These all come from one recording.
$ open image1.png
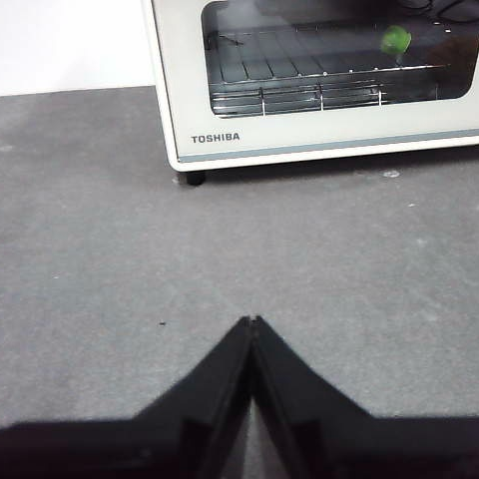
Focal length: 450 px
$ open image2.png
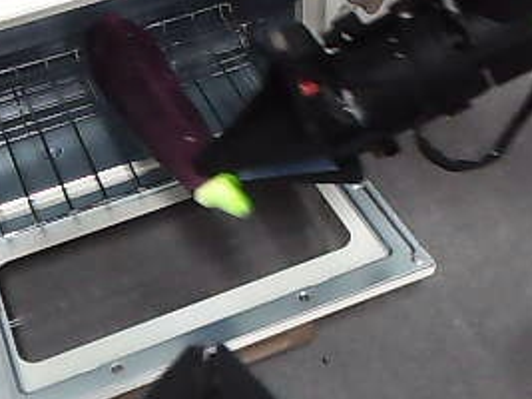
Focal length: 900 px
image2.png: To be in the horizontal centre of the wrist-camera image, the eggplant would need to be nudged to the right.
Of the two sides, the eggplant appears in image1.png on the right.
